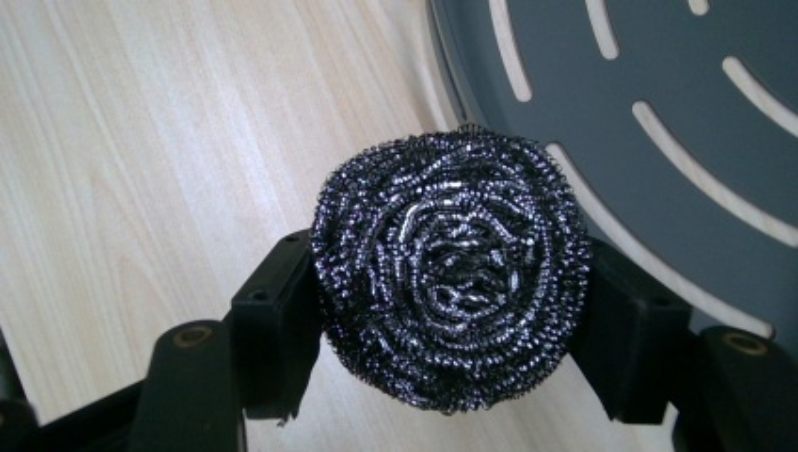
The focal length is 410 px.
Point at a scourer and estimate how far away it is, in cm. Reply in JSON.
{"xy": [450, 243], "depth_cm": 6.5}
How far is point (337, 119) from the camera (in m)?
0.183
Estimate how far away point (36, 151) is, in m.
0.194
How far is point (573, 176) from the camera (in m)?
0.175
